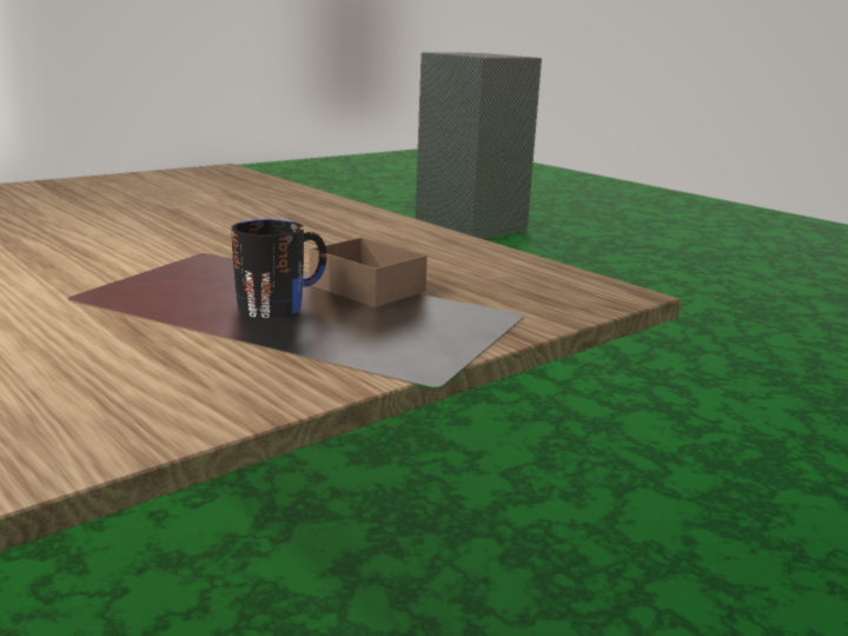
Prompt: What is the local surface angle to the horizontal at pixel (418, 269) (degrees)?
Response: 90 deg

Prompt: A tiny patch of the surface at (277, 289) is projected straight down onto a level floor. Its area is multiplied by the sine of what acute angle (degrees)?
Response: 3 deg

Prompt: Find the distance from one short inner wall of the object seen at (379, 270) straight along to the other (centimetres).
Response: 11.5 cm

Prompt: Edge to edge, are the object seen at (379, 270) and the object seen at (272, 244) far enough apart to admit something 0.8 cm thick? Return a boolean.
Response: true

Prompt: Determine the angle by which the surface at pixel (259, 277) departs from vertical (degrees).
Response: 2 deg

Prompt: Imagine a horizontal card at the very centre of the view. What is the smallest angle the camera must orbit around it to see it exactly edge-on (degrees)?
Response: 20 deg

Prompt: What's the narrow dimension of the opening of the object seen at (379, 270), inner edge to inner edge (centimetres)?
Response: 8.8 cm

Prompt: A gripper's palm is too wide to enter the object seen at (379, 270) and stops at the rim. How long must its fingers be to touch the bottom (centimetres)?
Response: 4.6 cm

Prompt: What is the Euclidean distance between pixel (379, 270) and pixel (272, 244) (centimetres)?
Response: 13.7 cm

